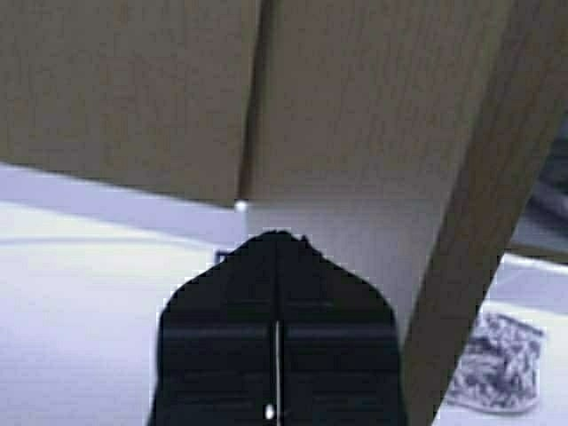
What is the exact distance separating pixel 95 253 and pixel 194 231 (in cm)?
18.3

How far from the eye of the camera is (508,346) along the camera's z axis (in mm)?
972

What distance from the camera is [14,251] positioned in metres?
1.046

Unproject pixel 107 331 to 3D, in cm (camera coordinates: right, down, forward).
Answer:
(-27.3, 16.4, 91.8)

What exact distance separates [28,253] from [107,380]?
0.333m

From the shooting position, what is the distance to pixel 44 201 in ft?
3.656

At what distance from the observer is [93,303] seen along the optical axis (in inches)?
37.89

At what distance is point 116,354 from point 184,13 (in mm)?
545

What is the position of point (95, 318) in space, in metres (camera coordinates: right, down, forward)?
(-0.298, 0.146, 0.937)

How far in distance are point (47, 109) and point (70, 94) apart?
0.123 ft

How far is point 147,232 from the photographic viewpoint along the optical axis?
1.098 m

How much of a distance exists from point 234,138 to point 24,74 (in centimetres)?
22.4

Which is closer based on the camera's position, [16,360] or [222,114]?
[222,114]

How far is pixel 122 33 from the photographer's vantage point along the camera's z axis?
552mm

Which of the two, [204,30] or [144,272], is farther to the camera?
[144,272]

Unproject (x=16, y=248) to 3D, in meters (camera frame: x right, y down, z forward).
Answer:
(-0.476, 0.039, 1.053)

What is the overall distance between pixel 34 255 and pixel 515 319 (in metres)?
0.860

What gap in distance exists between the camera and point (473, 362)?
36.31 inches

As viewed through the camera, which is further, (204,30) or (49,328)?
(49,328)

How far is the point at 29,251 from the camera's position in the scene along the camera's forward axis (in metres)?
1.051

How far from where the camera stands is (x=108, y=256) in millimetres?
1063
